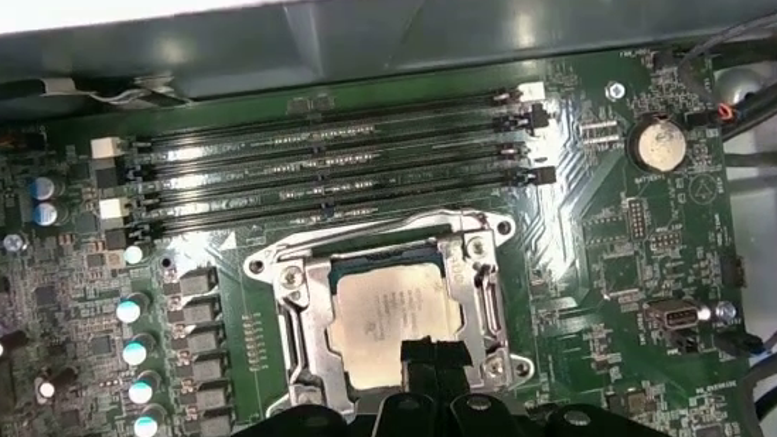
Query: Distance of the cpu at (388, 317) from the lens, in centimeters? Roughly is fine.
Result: Approximately 21 centimeters.
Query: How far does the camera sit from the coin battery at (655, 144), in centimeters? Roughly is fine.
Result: Approximately 22 centimeters.
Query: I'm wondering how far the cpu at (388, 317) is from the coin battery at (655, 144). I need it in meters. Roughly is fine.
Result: Approximately 0.12 meters.
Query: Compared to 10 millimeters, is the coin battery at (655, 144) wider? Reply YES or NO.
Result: YES.
